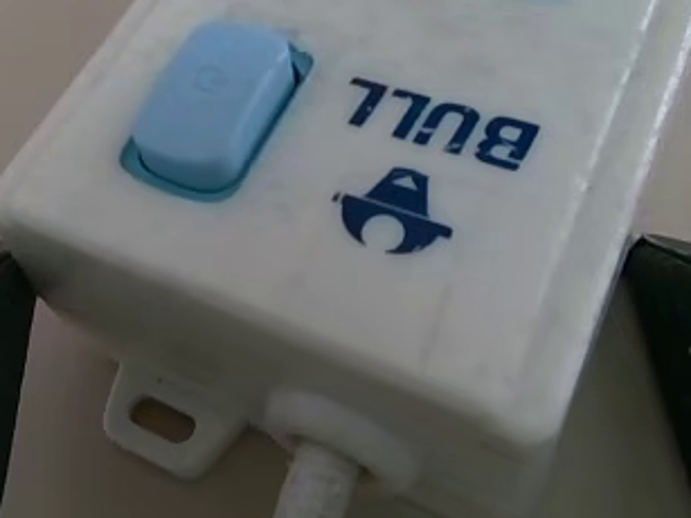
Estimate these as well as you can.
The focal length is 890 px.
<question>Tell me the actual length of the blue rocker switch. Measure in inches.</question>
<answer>It comes to about 0.7 in.</answer>
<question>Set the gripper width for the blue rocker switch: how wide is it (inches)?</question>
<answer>Probably around 0.5 in.</answer>
